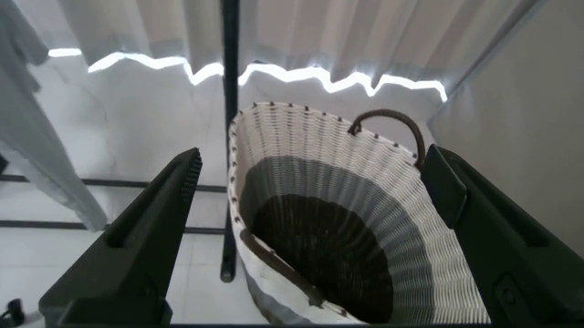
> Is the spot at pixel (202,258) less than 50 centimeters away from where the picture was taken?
no
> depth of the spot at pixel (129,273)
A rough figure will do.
approx. 9 centimeters
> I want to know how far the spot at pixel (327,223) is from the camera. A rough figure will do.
approx. 83 centimeters
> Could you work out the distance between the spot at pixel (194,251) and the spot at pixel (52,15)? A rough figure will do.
approx. 101 centimeters
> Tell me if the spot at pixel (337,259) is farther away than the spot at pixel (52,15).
no
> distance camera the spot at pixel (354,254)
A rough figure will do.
approx. 80 centimeters
